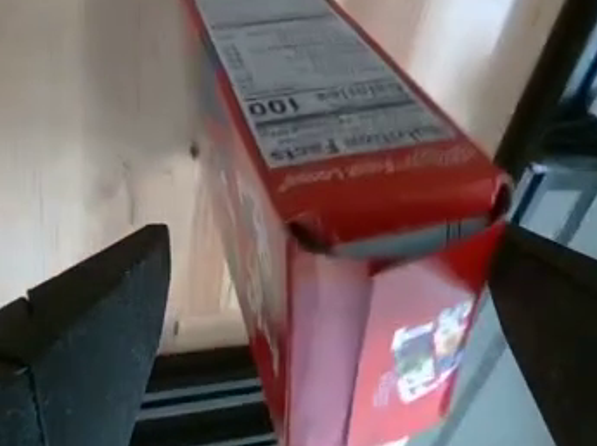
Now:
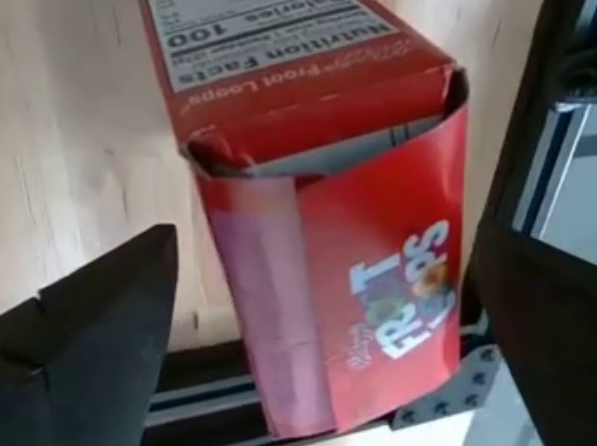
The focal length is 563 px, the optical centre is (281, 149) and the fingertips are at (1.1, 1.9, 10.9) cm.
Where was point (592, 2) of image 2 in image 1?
[576, 81]
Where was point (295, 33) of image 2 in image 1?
[365, 122]
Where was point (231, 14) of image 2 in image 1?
[302, 88]
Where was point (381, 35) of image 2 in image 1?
[440, 138]
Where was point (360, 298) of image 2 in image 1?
[395, 354]
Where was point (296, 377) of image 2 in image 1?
[326, 413]
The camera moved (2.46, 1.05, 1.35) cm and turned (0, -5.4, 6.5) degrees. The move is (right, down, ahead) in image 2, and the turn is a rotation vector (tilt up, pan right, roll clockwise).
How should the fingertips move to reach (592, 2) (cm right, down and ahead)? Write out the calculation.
In image 1: (576, 81)
Lens distortion: small
Corrected for the turn = (576, 81) rotated by (0, 5.4, -6.5) degrees = (637, 39)
Disparity in x = 637 - 592 = 45 px
Pixels from centre = 637 - 281 = 356 px
Depth = (focal length * move right - pixels from centre * move ahead) / disparity = (563 * 2.46 - 356 * 1.35) / 45 = (1384.98 - 480.6) / 45 = 904.38 / 45 = 20.1 cm
Right of the camera = (x - centre x) * depth / focal length = (592 - 281) * 20.1 / 563 = 11.1 cm
Down from the camera = (y - centre y) * depth / focal length = (2 - 149) * 20.1 / 563 = -5.2 cm
Offset = (right, down, depth) - fingertips = (11.1, -5.2, 20.1) - (1.1, 1.9, 10.9) = (10.0, -7.1, 9.2) cm
Would closing now pinch that exact spot? no
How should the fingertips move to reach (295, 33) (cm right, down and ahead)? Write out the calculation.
In image 1: (365, 122)
Lens distortion: small
Corrected for the turn = (365, 122) rotated by (0, 5.4, -6.5) degrees = (416, 109)
Disparity in x = 416 - 295 = 121 px
Pixels from centre = 416 - 281 = 135 px
Depth = (focal length * move right - pixels from centre * move ahead) / disparity = (563 * 2.46 - 135 * 1.35) / 121 = (1384.98 - 182.25) / 121 = 1202.73 / 121 = 9.9 cm
Right of the camera = (x - centre x) * depth / focal length = (295 - 281) * 9.9 / 563 = 0.2 cm
Down from the camera = (y - centre y) * depth / focal length = (33 - 149) * 9.9 / 563 = -2.0 cm
Offset = (right, down, depth) - fingertips = (0.2, -2.0, 9.9) - (1.1, 1.9, 10.9) = (-0.9, -3.9, -1.0) cm
Would closing now pinch that exact spot? no
